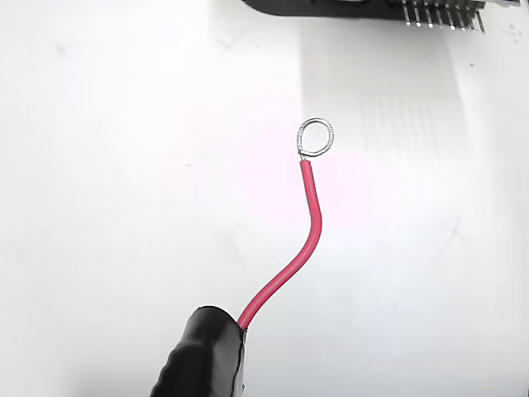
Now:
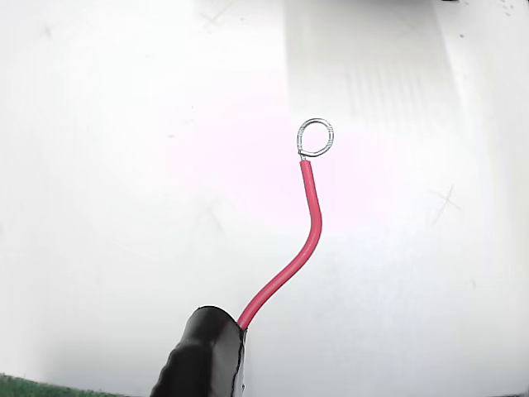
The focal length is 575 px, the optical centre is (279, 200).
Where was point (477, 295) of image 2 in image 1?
[477, 323]
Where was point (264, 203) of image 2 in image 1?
[278, 231]
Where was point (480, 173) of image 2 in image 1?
[485, 204]
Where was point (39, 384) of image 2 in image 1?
out of view
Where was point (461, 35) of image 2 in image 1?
[471, 65]
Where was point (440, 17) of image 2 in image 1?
[451, 45]
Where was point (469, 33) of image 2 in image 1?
[479, 62]
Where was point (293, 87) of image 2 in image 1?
[307, 115]
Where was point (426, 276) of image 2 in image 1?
[430, 305]
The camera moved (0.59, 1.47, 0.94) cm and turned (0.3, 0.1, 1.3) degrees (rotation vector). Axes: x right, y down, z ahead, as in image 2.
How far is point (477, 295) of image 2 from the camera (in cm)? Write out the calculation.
Match in image 1: (477, 323)
Lens distortion: too large to triangulate
Depth ≈ 23.8 cm
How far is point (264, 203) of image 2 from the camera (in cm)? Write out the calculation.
Match in image 1: (278, 231)
Lens distortion: small
Corrected for the turn = (278, 231) rotated by (-0.3, -0.1, -1.3) degrees = (278, 234)
Parallax in y = 234 − 203 = 31 px
Pixels from centre = 234 − 200 = 34 px
Depth = (focal length × move down − pixels from centre × move ahead) / parallax = (575 × 1.47 − 34 × 0.94) / 31 = (845.25 − 31.96) / 31 = 813.29 / 31 = 26.2 cm
